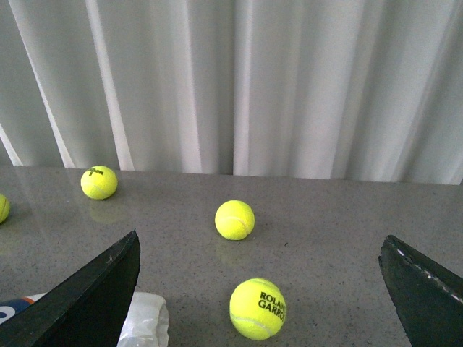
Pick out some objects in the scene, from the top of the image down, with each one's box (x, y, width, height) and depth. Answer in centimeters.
- yellow tennis ball: [81, 166, 37, 34]; 56.1 cm
- yellow tennis ball: [0, 194, 10, 29]; 52.3 cm
- yellow tennis ball: [215, 200, 40, 41]; 46.5 cm
- yellow tennis ball: [229, 278, 57, 62]; 32.2 cm
- white plastic bag: [117, 292, 52, 55]; 30.2 cm

